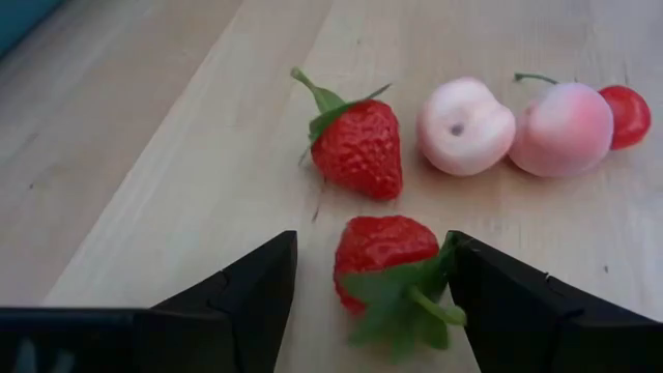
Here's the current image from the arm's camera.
If a person looks straight into the lens, is the small red cherry at <625, 114> on their left side relative to the red strawberry at <382, 254>? yes
In a Ken Burns effect going from the small red cherry at <625, 114> to the red strawberry at <382, 254>, does the view drift right or left? left
Moving your eyes downward from the top of the picture, which do you hit first: the red strawberry at <382, 254> or the small red cherry at <625, 114>? the small red cherry
